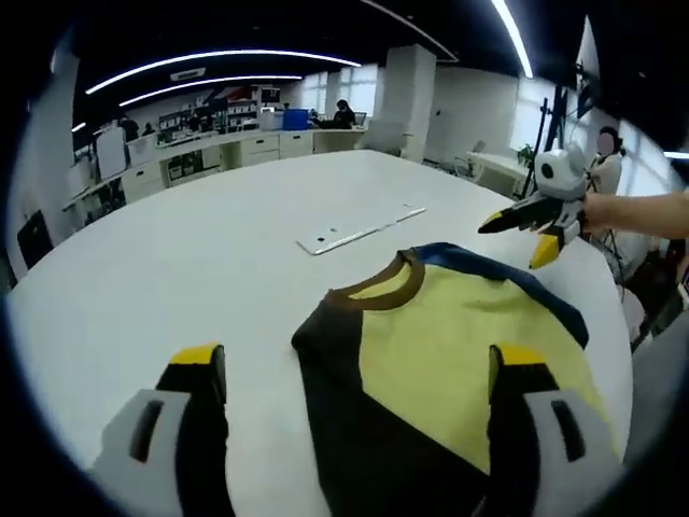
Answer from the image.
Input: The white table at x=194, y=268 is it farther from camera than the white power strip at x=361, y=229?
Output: no
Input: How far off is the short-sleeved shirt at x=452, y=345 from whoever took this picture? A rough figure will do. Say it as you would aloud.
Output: twenty centimetres
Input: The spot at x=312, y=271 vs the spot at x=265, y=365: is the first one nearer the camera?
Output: no
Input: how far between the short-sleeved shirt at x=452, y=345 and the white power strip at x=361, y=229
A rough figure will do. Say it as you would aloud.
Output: twenty-four centimetres
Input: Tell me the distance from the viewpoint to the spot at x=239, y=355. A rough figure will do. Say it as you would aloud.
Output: eighteen centimetres
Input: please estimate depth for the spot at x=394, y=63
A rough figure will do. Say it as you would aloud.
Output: three hundred six centimetres
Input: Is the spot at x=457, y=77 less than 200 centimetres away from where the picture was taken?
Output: no
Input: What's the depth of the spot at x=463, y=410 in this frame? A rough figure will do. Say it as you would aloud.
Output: fifteen centimetres
